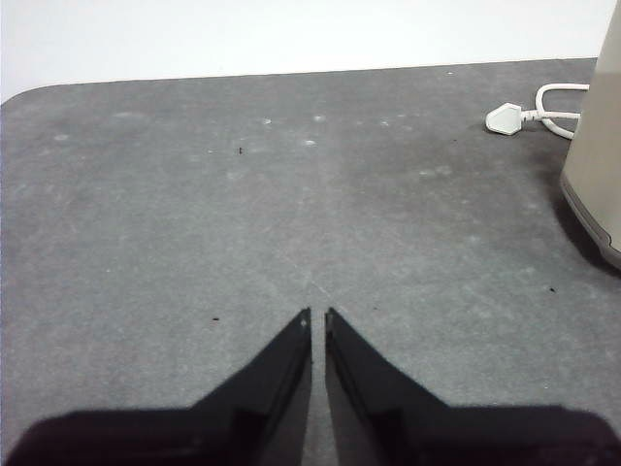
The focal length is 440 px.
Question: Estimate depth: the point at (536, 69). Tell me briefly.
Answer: 67.8 centimeters or so.

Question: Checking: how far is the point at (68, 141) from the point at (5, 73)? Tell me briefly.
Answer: Around 28.2 centimeters, point to point.

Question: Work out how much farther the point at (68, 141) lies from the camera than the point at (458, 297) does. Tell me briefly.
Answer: Approximately 21.7 centimeters.

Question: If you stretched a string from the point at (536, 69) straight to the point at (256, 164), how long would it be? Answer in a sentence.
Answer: The distance is about 49.2 centimeters.

